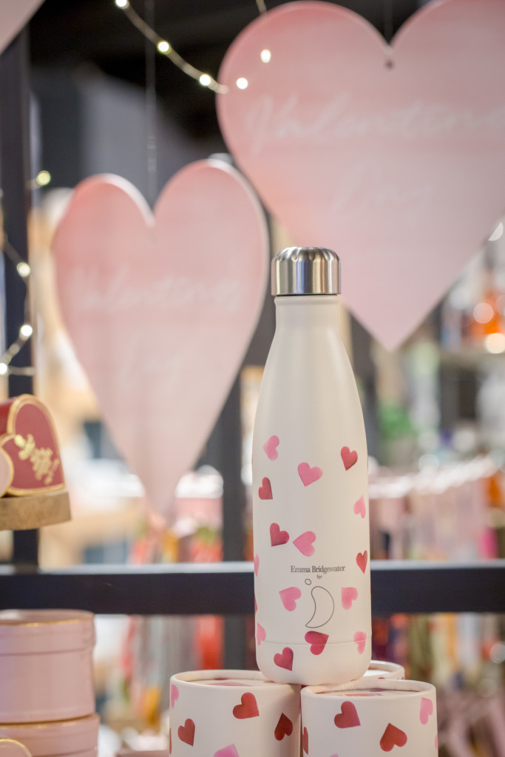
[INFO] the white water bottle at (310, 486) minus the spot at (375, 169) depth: -23.5 centimeters
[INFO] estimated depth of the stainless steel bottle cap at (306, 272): 81.2 centimeters
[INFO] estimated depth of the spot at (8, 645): 90.7 centimeters
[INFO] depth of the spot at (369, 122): 103.7 centimeters
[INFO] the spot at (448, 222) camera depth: 103.2 centimeters
